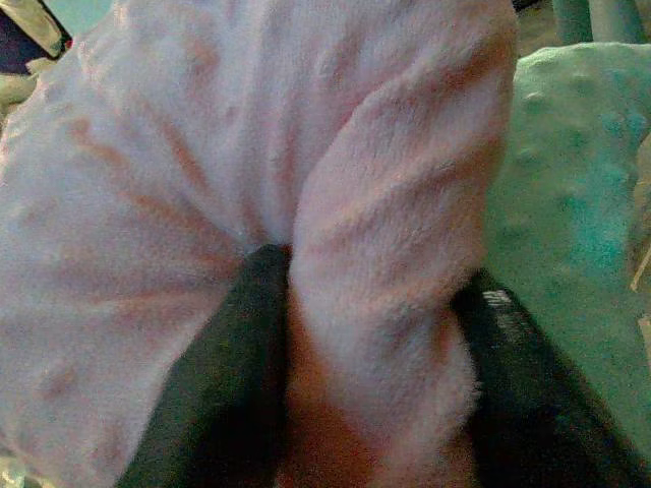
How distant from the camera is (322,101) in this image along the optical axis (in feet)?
0.277

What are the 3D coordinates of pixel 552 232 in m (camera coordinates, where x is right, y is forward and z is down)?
(0.071, 0.128, -0.003)

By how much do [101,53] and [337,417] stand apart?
0.377 feet

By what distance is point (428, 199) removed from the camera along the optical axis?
69 millimetres

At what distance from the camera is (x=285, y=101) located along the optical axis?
88 mm

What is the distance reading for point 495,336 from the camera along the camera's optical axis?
63mm

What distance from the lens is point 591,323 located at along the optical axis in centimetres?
11.6

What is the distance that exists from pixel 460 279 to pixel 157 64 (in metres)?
0.088

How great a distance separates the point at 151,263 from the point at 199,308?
0.015 m

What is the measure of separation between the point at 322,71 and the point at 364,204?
32 mm

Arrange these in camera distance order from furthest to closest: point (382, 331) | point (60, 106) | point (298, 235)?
point (60, 106)
point (298, 235)
point (382, 331)

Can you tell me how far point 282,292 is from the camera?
3.04 inches

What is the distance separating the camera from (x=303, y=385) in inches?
2.69

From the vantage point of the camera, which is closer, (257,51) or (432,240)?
(432,240)

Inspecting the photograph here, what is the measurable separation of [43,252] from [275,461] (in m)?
0.073

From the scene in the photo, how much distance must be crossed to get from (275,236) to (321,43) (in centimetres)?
4.2

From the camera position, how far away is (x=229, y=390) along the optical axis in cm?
5.9

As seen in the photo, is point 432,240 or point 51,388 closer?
point 432,240

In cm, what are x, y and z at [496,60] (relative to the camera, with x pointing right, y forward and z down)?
(3.2, 7.7, -3.4)

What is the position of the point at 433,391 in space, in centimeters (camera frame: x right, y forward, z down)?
(1.7, 6.3, 2.3)

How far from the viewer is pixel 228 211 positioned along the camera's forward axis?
0.097 m

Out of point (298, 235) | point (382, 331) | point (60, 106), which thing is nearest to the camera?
point (382, 331)

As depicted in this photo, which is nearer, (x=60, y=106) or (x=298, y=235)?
(x=298, y=235)
